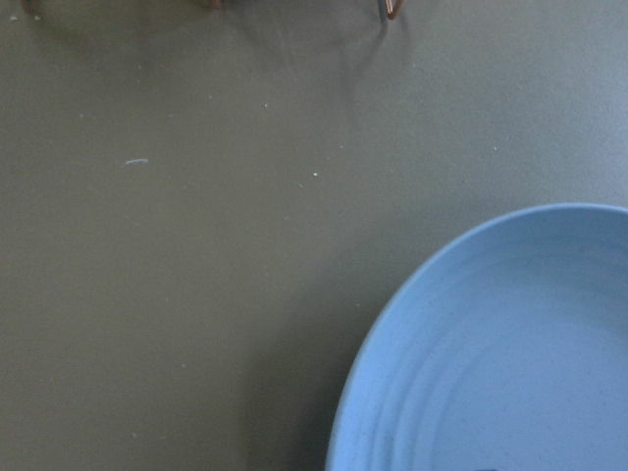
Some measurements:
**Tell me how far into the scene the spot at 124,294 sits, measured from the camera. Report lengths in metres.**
0.176

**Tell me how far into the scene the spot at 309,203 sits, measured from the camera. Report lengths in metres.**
0.200

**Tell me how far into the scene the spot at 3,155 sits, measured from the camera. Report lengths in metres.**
0.184

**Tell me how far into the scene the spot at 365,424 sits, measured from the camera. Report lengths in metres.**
0.159

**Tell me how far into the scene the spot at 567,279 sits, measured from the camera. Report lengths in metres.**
0.200

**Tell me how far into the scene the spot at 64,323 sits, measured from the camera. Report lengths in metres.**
0.170

